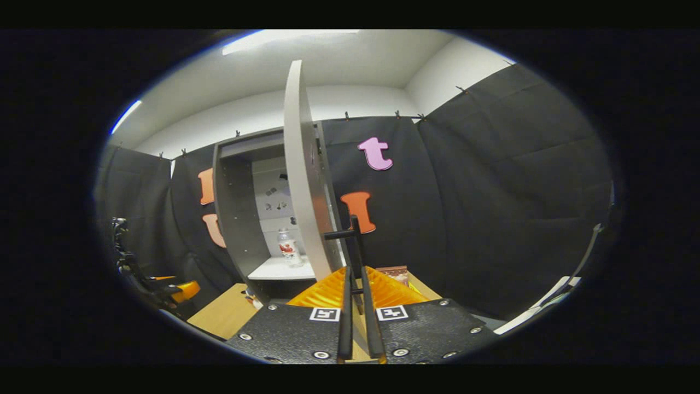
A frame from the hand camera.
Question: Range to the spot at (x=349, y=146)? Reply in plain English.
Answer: Along the camera's viewing axis, the spot at (x=349, y=146) is 118.7 centimeters out.

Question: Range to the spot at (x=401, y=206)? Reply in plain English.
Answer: Along the camera's viewing axis, the spot at (x=401, y=206) is 113.5 centimeters out.

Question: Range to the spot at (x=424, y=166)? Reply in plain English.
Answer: Along the camera's viewing axis, the spot at (x=424, y=166) is 118.7 centimeters out.

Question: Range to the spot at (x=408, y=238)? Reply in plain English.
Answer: Along the camera's viewing axis, the spot at (x=408, y=238) is 111.3 centimeters out.

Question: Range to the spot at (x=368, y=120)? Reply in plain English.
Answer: Along the camera's viewing axis, the spot at (x=368, y=120) is 123.1 centimeters out.

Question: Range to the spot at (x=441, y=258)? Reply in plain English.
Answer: Along the camera's viewing axis, the spot at (x=441, y=258) is 112.2 centimeters out.

